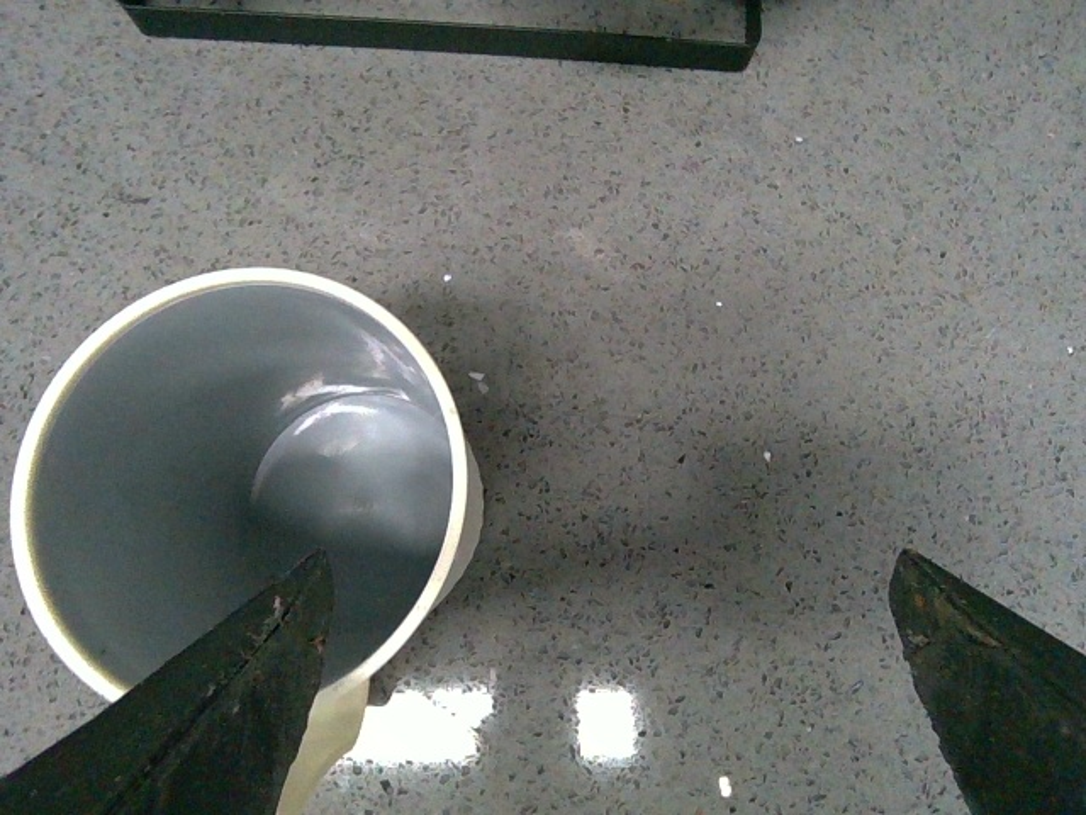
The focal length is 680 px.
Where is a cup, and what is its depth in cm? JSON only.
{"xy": [236, 494], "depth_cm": 20.1}
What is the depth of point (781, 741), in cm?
20.5
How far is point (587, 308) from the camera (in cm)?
22.9
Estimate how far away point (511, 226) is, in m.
0.234
